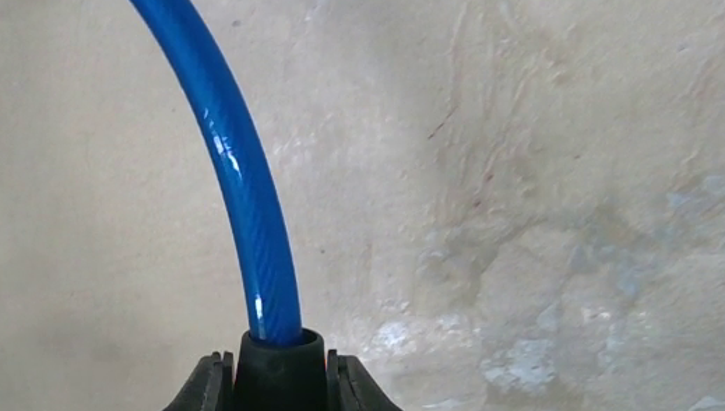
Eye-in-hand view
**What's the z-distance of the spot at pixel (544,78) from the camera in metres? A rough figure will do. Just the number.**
0.19

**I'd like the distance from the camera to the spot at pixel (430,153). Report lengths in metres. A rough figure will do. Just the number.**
0.20

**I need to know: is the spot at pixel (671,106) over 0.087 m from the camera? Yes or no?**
Yes.

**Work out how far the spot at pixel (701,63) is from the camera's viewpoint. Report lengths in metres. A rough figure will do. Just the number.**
0.17

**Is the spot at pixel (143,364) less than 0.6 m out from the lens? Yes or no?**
Yes.

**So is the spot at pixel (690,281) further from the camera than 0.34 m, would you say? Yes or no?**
No.

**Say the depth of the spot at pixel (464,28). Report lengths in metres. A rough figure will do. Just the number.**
0.19

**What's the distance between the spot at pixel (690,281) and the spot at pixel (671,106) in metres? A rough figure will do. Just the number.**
0.05

